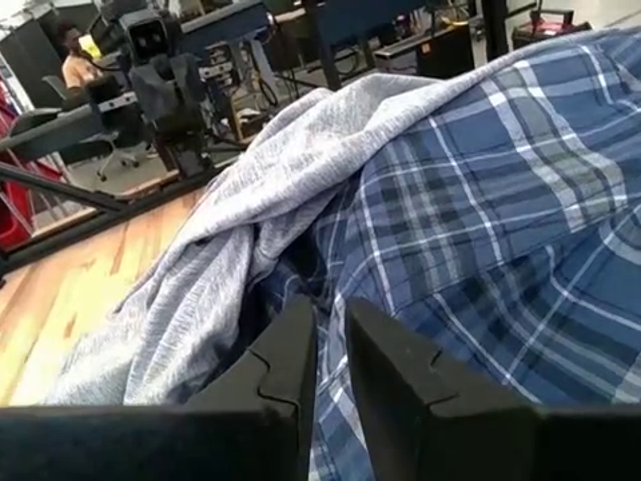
nearer the camera? the spot at (51, 302) or the spot at (513, 203)
Answer in JSON. Answer: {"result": "spot at (513, 203)"}
Find the distance between the spot at (636, 182) and the camera. (Unit: metres) Answer in JSON. Answer: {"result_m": 0.161}
For this image, is the camera closer to the spot at (419, 338) or not, when compared with the spot at (614, 209)? Answer in JSON. Answer: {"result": true}
What's the straight distance from the spot at (419, 338) over to the spot at (51, 302)? (Unit: metres) Answer in JSON. Answer: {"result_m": 0.584}
Distance between the spot at (614, 209) and the spot at (381, 154) please
(Unit: metres) Answer in JSON. Answer: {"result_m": 0.085}
